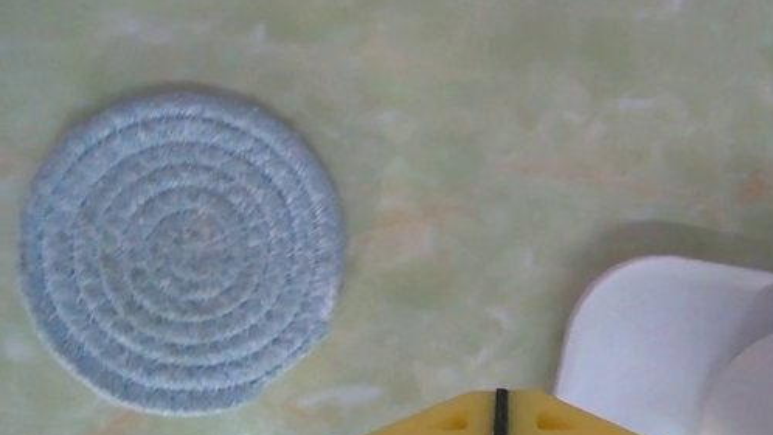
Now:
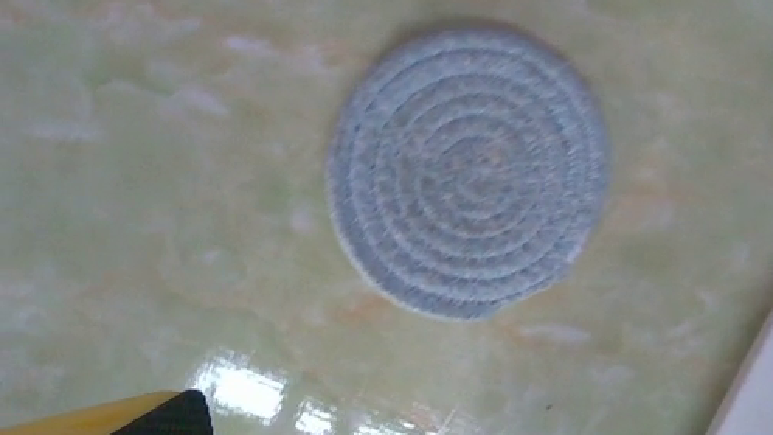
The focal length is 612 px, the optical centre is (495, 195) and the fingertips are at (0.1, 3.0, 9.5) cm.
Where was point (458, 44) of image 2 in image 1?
[127, 119]
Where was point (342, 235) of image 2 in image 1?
[58, 354]
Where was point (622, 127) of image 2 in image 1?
[347, 159]
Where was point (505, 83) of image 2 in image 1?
[192, 147]
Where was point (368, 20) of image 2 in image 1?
[28, 119]
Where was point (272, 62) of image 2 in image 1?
out of view
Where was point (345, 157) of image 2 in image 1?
[36, 271]
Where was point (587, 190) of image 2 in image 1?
[319, 237]
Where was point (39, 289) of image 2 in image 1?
out of view
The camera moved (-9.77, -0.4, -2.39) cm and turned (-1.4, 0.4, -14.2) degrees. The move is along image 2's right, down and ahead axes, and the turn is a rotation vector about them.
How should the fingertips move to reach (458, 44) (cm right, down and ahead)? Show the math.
In image 1: (127, 119)
Lens distortion: small
With the camera's turn undone = (127, 119) rotated by (1.4, -0.4, 14.2) degrees = (151, 14)
Disparity in x = 151 − 458 = -307 px
Pixels from centre = 151 − 495 = -344 px
Depth = (focal length × move right − pixels from centre × move ahead) / disparity = (612 × (-9.77) − (-344) × (-2.39)) / (-307) = (-5979.24 − 822.16) / (-307) = -6801.4 / (-307) = 22.2 cm
Right of the camera = (x − centre x) × depth / focal length = (458 − 495) × 22.2 / 612 = -1.3 cm
Down from the camera = (y − centre y) × depth / focal length = (44 − 195) × 22.2 / 612 = -5.5 cm
Offset = (right, down, depth) − fingertips = (-1.3, -5.5, 22.2) − (0.1, 3.0, 9.5) = (-1.4, -8.5, 12.7) cm
Would the fingertips close on that exact spot? no
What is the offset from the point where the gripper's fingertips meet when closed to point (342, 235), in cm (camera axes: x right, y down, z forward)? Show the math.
In image 1: (58, 354)
Lens distortion: small
With the camera's turn undone = (58, 354) rotated by (1.4, -0.4, 14.2) degrees = (29, 227)
Disparity in x = 29 − 342 = -313 px
Pixels from centre = 29 − 495 = -466 px
Depth = (focal length × move right − pixels from centre × move ahead) / disparity = (612 × (-9.77) − (-466) × (-2.39)) / (-313) = (-5979.24 − 1113.74) / (-313) = -7092.98 / (-313) = 22.7 cm
Right of the camera = (x − centre x) × depth / focal length = (342 − 495) × 22.7 / 612 = -5.7 cm
Down from the camera = (y − centre y) × depth / focal length = (235 − 195) × 22.7 / 612 = 1.5 cm
Offset = (right, down, depth) − fingertips = (-5.7, 1.5, 22.7) − (0.1, 3.0, 9.5) = (-5.8, -1.5, 13.2) cm
Would the fingertips close on that exact spot? no
